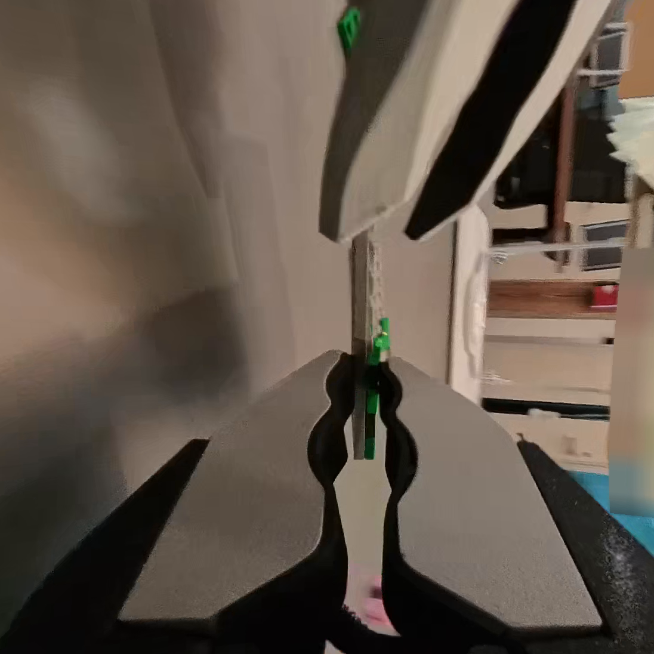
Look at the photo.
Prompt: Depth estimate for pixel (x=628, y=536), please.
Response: around 0.067 meters

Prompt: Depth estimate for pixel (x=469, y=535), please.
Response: around 0.070 meters

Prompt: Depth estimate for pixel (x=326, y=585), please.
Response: around 0.066 meters

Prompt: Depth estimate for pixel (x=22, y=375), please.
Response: around 0.099 meters

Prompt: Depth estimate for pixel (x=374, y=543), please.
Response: around 0.274 meters

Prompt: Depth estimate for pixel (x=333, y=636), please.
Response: around 0.131 meters

